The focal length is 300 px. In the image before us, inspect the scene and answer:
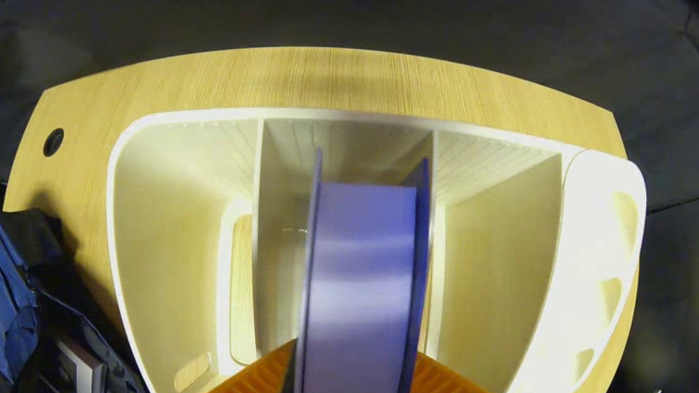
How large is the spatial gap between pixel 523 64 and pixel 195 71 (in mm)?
421

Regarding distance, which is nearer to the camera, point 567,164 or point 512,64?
point 567,164

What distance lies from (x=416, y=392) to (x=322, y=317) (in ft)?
0.166

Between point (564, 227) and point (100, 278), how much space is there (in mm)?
465

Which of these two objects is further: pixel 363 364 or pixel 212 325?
pixel 212 325

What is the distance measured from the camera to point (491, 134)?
0.130 meters

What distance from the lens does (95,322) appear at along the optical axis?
230 millimetres

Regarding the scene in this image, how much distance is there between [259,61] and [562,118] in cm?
43.4

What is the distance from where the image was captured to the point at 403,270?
0.102 metres

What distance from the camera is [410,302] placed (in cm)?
9.8

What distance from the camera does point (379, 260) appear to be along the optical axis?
10.2 centimetres

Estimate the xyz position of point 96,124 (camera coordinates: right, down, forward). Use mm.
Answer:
(-352, -127, 290)

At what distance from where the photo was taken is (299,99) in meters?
0.322

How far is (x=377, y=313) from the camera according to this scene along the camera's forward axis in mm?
96

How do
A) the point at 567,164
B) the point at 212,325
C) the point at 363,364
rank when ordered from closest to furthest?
the point at 363,364 → the point at 567,164 → the point at 212,325

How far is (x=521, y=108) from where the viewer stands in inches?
13.48

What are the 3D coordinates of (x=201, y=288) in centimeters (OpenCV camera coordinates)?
(-14.1, 9.7, 24.2)

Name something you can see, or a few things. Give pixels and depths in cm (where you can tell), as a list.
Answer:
- open blue schoolbag (6, 303)
- white bookshelf (158, 248)
- book (355, 322): 9.4 cm
- wooden counter (292, 77): 32.5 cm
